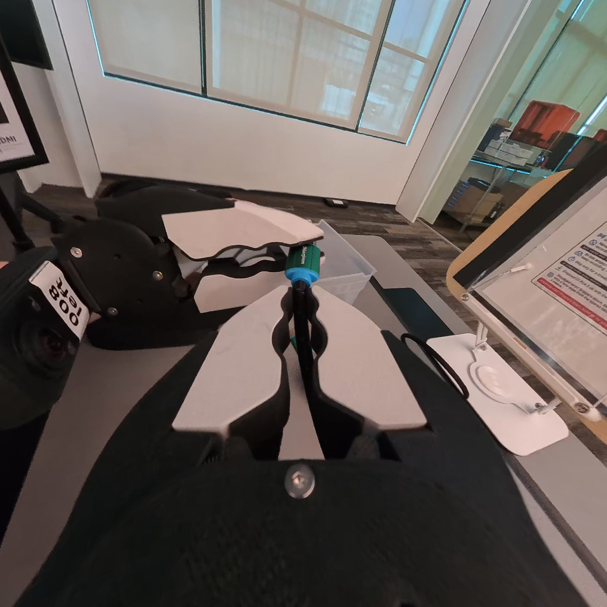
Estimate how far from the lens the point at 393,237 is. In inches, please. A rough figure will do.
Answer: 110 inches
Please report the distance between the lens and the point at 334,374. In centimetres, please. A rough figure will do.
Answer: 8 centimetres
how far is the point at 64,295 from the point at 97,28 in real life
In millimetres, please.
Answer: 2831 millimetres
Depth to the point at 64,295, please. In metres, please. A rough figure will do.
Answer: 0.14 metres
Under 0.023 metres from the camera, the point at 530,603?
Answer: no
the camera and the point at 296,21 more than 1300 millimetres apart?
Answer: yes
